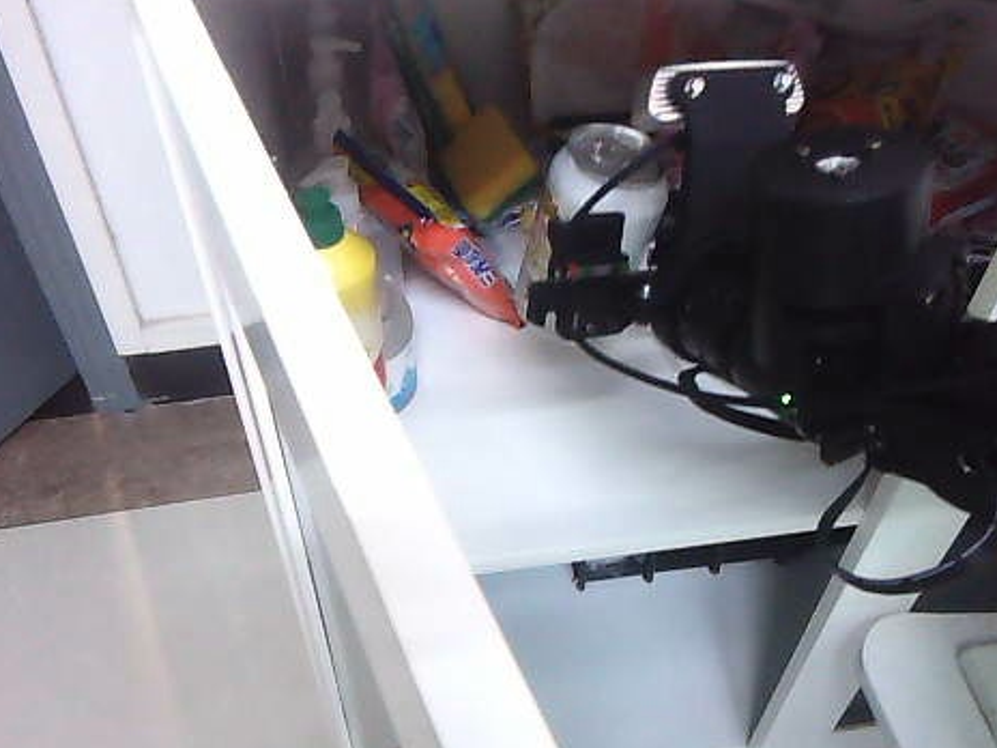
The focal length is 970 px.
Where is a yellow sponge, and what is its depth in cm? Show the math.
Pixel: (490, 166)
Edge pixels: (454, 186), (518, 138)
Size in the image = sqrt((518 - 454)**2 + (186 - 138)**2) = 80 px
Physical size ~ 7.2 cm
Depth = focal length * physical size / size in the image = 970 * 7.2 / 80 = 87.3 cm
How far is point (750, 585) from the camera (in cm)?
116.2
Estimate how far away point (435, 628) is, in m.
0.173
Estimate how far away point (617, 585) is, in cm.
116.5
